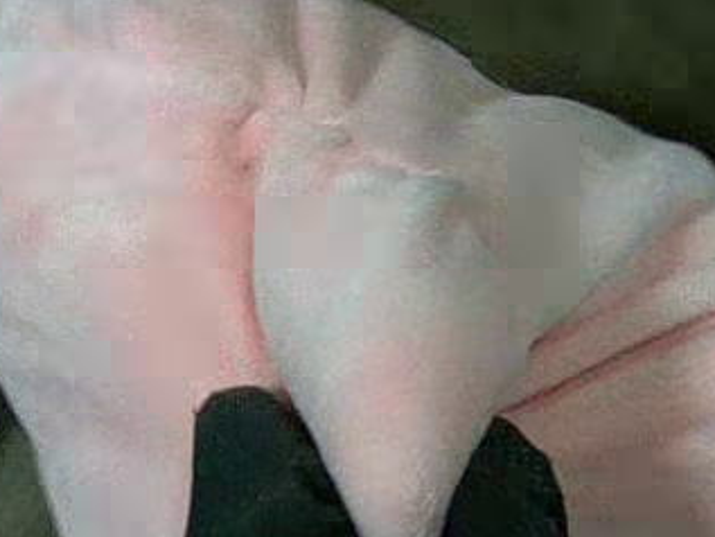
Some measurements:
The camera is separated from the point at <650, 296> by 142 mm.
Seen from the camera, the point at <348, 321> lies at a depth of 72 mm.
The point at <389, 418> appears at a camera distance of 66 mm.
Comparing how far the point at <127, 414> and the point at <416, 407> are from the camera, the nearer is the point at <416, 407>.
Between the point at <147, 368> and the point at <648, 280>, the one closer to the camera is the point at <147, 368>.
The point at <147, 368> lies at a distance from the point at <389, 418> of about 49 mm.
